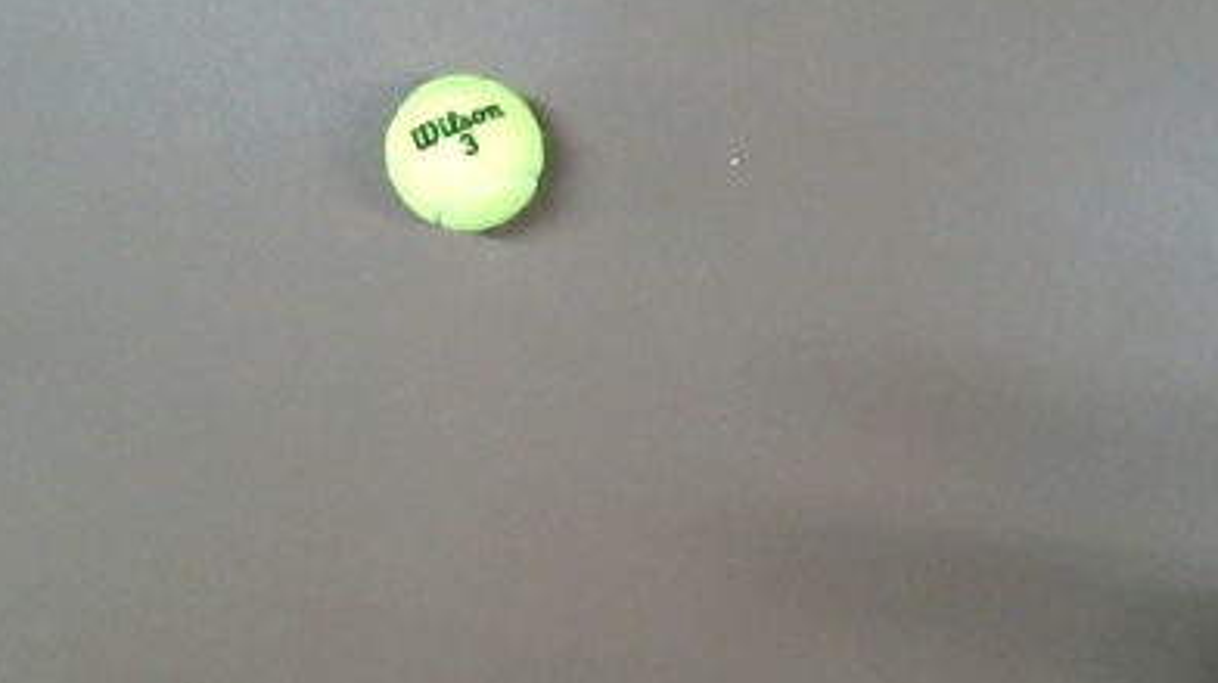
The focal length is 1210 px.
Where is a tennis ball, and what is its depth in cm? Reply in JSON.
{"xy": [467, 147], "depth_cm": 51.1}
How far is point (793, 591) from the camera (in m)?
0.60
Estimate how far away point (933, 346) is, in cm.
58.5
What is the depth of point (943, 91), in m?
0.57
